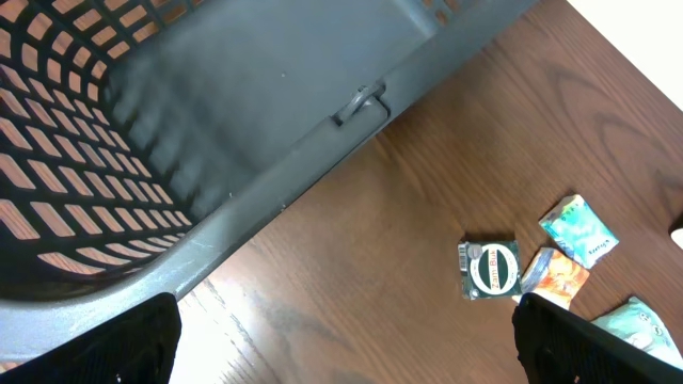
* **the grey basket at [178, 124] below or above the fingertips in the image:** above
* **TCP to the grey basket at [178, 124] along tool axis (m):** 0.286
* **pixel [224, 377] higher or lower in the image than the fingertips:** lower
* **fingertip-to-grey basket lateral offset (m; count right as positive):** -0.173
